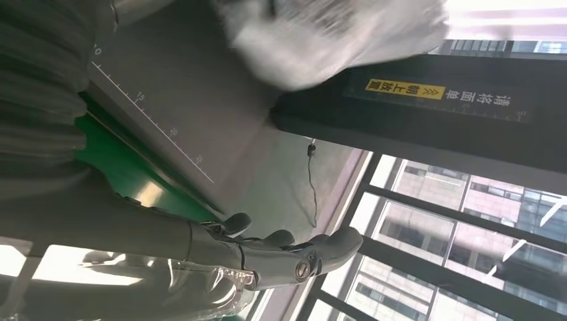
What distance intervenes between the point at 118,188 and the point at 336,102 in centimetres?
28.5

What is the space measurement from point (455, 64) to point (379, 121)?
11.9 centimetres

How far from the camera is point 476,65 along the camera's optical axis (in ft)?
1.111

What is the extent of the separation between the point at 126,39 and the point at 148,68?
2.9cm

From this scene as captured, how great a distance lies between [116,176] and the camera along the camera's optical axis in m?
0.305

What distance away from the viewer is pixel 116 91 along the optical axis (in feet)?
0.798

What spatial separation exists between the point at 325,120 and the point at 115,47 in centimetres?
24.7

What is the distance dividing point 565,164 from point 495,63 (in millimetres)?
142

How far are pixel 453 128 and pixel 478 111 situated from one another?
32 mm

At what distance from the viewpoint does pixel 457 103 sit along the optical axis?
32.2 cm

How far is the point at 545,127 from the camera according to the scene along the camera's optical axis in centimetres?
27.2

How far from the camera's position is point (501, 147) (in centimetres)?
27.9

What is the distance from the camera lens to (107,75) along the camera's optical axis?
23.4 centimetres

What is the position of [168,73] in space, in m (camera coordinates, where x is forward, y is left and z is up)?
(0.277, 0.110, 0.087)

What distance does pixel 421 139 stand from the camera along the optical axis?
31.7 cm

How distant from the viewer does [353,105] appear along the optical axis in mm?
376

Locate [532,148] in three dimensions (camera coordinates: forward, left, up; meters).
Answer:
(0.268, -0.235, 0.015)

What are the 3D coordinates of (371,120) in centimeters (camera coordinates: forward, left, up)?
(35.5, -11.0, 5.4)
